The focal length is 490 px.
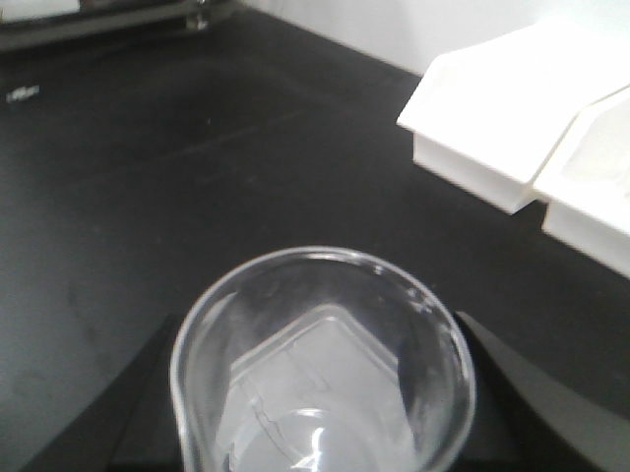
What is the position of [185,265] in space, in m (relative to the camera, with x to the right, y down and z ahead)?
(-0.110, 0.038, 0.417)

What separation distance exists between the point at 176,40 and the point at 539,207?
0.698m

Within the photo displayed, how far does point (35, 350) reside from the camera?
0.347 metres

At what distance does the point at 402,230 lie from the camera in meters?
0.454

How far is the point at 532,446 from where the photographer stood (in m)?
0.077

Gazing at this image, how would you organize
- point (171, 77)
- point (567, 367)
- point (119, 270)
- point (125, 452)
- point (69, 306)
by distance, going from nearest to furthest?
1. point (125, 452)
2. point (567, 367)
3. point (69, 306)
4. point (119, 270)
5. point (171, 77)

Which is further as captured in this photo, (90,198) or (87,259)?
(90,198)

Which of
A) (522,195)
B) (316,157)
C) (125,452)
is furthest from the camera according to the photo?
(316,157)

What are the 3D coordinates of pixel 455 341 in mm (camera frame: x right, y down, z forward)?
(30, 26, 105)

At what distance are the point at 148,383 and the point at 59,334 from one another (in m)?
0.314

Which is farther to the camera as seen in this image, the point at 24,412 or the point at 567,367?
the point at 567,367

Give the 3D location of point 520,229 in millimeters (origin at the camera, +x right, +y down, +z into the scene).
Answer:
(190, 8, 456)

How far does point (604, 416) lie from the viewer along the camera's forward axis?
0.249 ft

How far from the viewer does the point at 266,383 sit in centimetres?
11.6

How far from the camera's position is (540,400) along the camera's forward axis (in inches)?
3.14

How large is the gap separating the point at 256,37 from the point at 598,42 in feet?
1.877

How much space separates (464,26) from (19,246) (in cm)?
59.5

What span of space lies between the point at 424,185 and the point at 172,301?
0.281m

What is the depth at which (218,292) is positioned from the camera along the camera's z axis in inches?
4.46

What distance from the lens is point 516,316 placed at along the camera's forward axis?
1.225ft

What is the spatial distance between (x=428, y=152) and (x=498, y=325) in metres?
0.218

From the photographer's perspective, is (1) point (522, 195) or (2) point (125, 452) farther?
(1) point (522, 195)

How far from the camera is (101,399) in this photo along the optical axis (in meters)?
0.085
